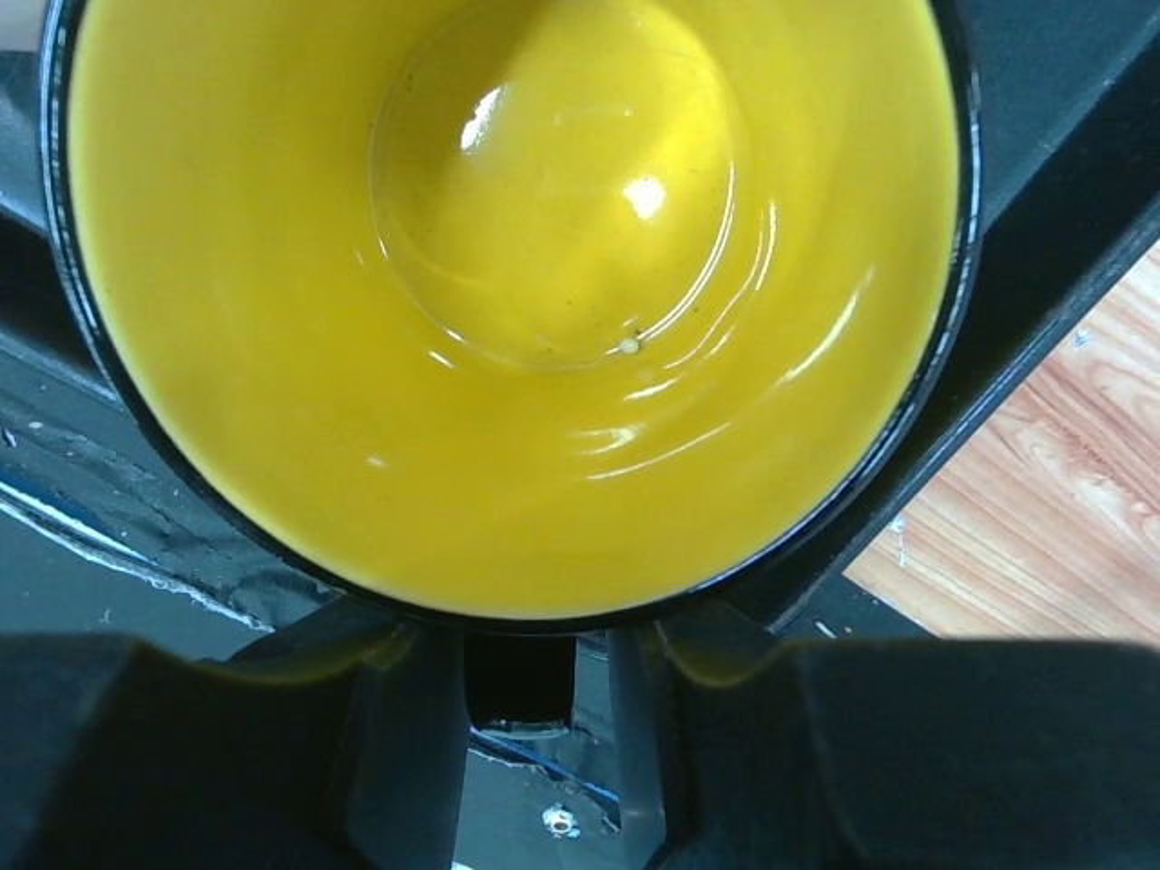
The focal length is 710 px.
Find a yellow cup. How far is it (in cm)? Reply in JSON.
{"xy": [530, 303], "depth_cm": 13.0}
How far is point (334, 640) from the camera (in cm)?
7.8
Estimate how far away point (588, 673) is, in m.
0.20
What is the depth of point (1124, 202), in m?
0.13
